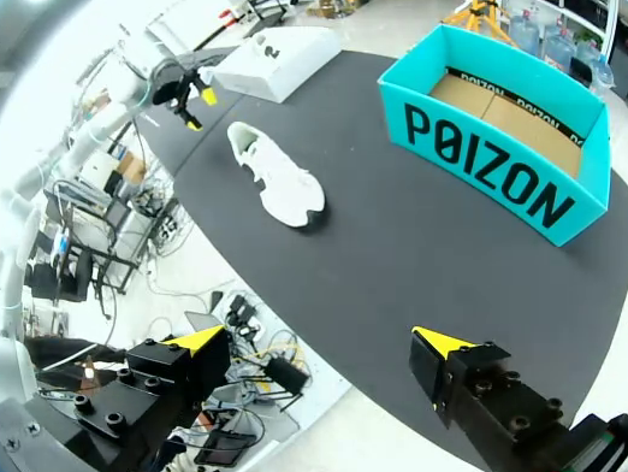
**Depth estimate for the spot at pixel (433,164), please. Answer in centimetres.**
43 cm from the camera.

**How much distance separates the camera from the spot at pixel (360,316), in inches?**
About 16 in from the camera.

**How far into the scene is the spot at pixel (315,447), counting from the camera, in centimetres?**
The spot at pixel (315,447) sits about 95 cm away.

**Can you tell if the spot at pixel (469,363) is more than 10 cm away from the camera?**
no

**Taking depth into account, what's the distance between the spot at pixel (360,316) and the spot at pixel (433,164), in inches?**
~12 in

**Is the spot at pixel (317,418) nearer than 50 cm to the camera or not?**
no

